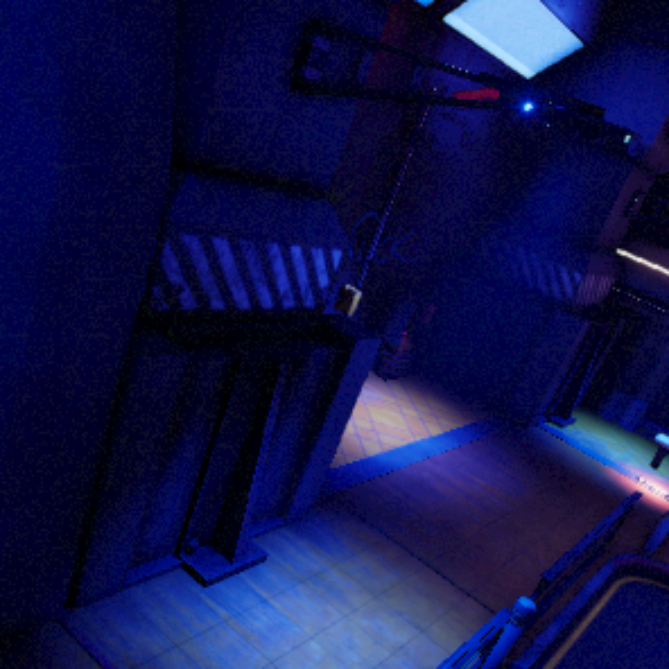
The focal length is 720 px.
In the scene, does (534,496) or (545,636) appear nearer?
(545,636)

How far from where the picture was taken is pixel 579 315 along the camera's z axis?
18115 mm

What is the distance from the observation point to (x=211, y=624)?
7.22m

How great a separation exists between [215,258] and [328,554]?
169 inches

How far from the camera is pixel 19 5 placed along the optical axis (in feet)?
15.1

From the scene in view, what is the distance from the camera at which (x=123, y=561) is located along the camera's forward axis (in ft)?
23.1

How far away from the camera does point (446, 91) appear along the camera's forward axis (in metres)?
15.4

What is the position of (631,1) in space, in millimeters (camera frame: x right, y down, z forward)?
(6125, -6664, 16637)

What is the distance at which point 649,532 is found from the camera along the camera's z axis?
1402 centimetres

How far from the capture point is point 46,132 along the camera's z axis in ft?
15.4

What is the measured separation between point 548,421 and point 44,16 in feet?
53.0

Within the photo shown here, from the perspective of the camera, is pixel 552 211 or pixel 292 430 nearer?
pixel 292 430

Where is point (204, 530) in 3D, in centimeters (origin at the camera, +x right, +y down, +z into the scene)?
(-152, 231, 813)

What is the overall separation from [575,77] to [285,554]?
1314 cm

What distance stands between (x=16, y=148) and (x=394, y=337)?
12.5 m

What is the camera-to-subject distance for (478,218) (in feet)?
62.8

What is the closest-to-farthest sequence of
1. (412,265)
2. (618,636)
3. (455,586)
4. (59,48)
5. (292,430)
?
1. (59,48)
2. (292,430)
3. (455,586)
4. (618,636)
5. (412,265)

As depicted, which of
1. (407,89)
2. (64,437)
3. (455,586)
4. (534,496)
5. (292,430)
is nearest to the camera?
(64,437)

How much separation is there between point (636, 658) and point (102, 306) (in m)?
8.94

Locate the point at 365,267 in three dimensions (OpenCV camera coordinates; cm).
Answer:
(58, -116, 1454)

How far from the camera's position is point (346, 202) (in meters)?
14.4

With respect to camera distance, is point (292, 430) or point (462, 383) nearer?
point (292, 430)

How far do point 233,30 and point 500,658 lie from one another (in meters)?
7.00
